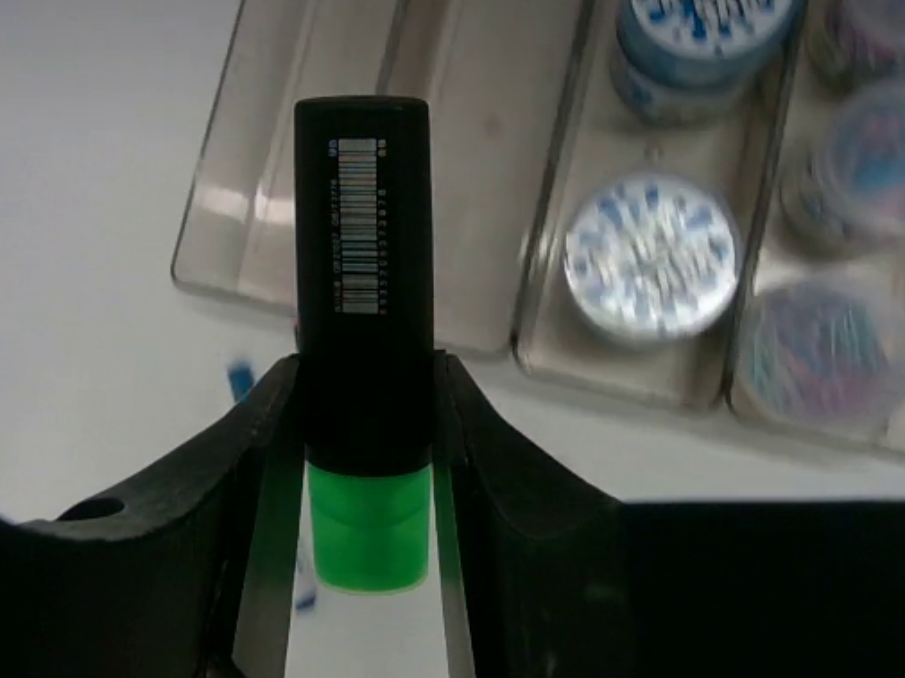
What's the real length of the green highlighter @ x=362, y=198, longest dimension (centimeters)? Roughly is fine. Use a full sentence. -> The longest side of the green highlighter @ x=362, y=198 is approximately 10 centimeters.
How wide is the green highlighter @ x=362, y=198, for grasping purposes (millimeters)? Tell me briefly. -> In reality, the green highlighter @ x=362, y=198 is 25 millimeters wide.
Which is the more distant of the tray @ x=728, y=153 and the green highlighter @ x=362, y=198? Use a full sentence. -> Between the tray @ x=728, y=153 and the green highlighter @ x=362, y=198, the more distant from the lens is the tray.
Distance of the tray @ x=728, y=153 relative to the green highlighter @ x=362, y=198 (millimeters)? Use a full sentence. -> The direct distance between the green highlighter @ x=362, y=198 and the tray @ x=728, y=153 works out to 254 millimeters.
